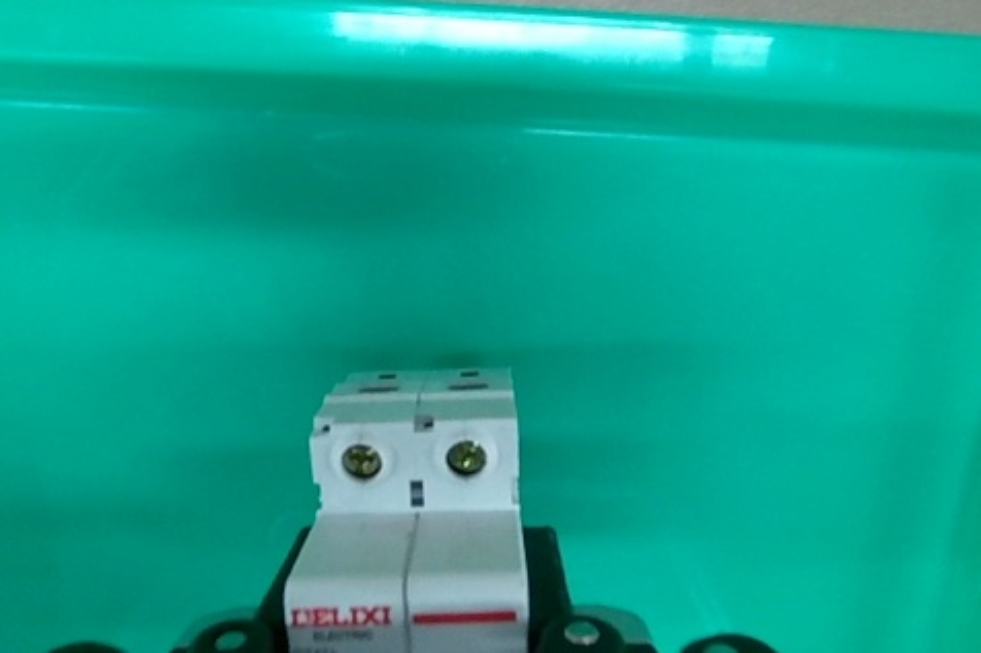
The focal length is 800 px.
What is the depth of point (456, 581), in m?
0.123
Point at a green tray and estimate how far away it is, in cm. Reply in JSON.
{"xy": [796, 277], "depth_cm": 18.6}
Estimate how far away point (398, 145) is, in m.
0.178
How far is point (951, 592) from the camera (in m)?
0.202
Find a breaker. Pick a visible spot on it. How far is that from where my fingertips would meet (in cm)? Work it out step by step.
Where the fingertips would meet: at (426, 569), depth: about 16.4 cm
Breaker: at (407, 586), depth: about 12.2 cm
Forward = object depth - fingertip depth = 12.2 - 16.4 = -4.2 cm
Right of the fingertips: about 0.0 cm
Down from the fingertips: about -1.3 cm
Straight-line distance = sqrt(forward^2 + right^2 + down^2) = sqrt((-4.2)^2 + 0.0^2 + (-1.3)^2) = 4.4 cm
